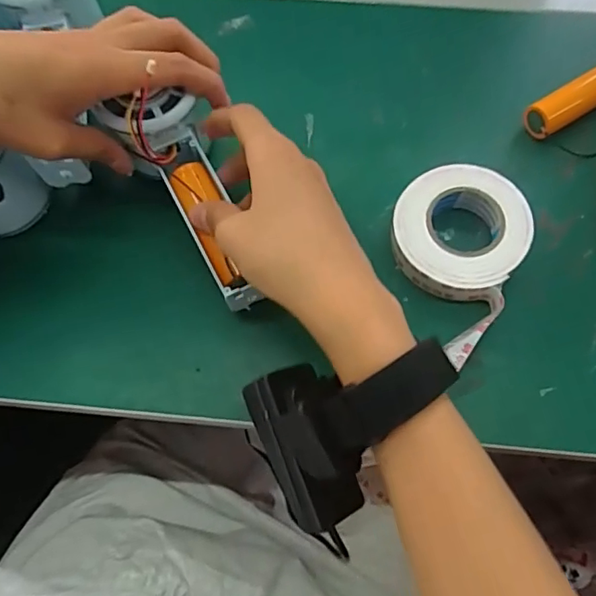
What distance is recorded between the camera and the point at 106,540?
366 mm

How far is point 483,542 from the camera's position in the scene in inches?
8.04

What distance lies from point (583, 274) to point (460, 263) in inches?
2.98

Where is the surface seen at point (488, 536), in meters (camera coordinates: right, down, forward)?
(0.075, 0.094, 0.205)

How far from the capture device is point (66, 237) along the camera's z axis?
330 millimetres

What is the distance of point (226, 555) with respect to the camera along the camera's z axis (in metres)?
0.356

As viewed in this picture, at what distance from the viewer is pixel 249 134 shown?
259 mm

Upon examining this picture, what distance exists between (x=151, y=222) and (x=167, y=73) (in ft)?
0.293

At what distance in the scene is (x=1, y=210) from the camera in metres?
0.321

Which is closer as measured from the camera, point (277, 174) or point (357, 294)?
point (357, 294)

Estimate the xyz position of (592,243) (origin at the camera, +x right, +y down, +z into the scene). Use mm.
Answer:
(172, -31, 305)

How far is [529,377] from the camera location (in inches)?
11.03

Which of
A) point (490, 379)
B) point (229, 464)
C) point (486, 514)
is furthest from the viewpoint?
point (229, 464)

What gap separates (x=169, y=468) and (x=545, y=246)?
0.326 m

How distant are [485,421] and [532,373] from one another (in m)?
0.038

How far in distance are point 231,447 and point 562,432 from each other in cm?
28.5

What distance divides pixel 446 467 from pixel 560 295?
0.139 meters

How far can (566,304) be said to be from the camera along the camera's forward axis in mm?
293

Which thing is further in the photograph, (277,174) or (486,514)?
(277,174)

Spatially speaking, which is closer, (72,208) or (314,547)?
(72,208)

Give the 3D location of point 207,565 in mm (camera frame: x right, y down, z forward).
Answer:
(-56, 167, 336)

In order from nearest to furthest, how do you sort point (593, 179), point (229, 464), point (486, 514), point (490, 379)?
point (486, 514), point (490, 379), point (593, 179), point (229, 464)

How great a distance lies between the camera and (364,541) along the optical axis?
41.2cm
